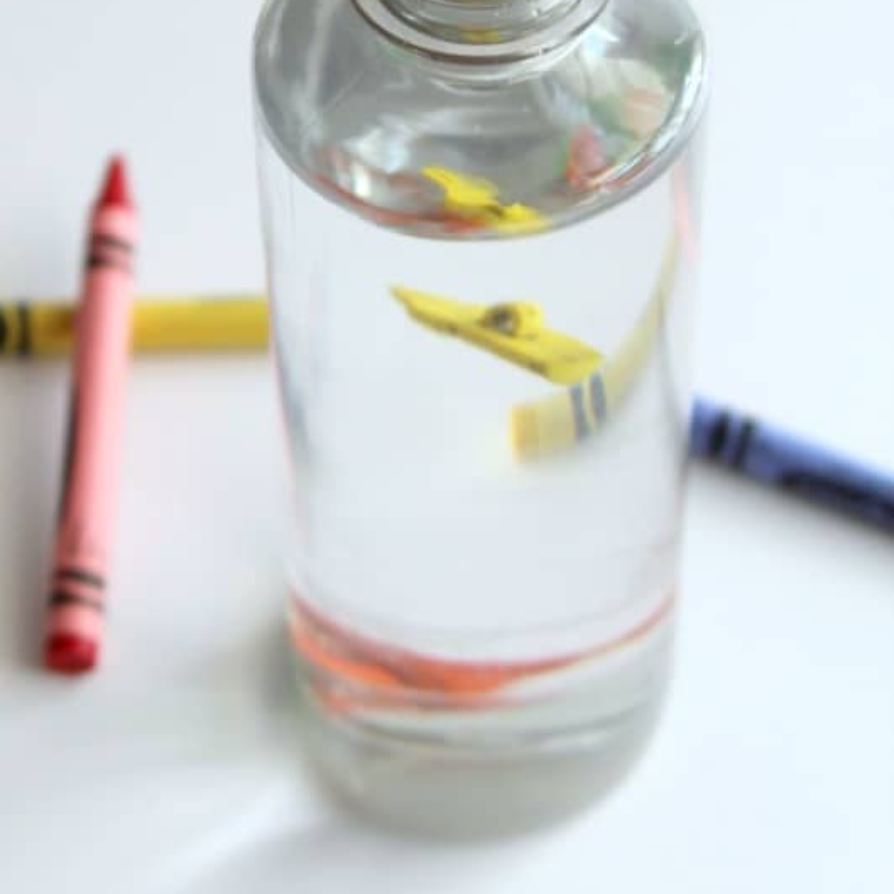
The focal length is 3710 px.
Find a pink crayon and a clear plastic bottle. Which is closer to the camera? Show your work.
Pink crayon: pixel (95, 433), depth ≈ 58.2 cm
Clear plastic bottle: pixel (484, 318), depth ≈ 52.7 cm
Depths: 52.7 < 58.2
Closer: clear plastic bottle
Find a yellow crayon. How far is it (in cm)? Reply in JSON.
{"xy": [59, 327], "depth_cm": 60.3}
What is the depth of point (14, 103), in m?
0.643
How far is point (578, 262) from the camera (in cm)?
52.4
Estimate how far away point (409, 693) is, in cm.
54.8
